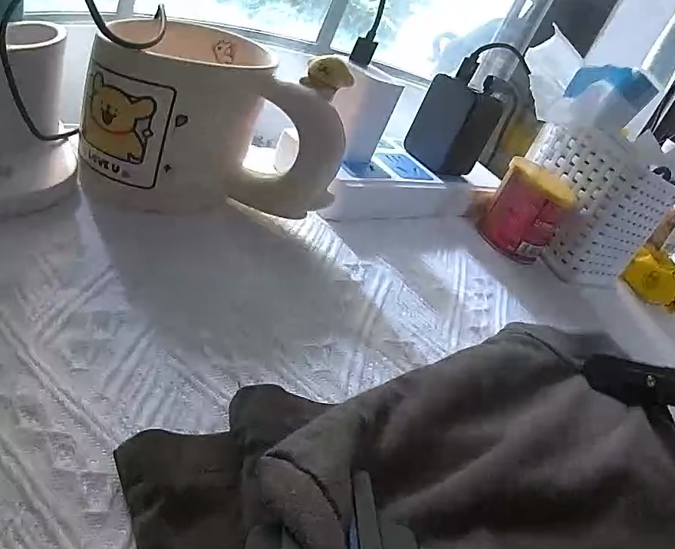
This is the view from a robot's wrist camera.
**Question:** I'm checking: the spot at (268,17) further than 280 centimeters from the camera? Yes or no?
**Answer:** no

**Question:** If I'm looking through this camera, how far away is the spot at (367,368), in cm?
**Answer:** roughly 19.3 centimeters

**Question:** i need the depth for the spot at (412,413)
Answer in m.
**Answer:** roughly 0.155 meters

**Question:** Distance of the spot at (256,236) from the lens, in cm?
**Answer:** roughly 23.7 centimeters

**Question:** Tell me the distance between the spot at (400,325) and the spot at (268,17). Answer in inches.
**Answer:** roughly 69.3 inches

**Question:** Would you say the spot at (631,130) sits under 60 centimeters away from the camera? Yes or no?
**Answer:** yes

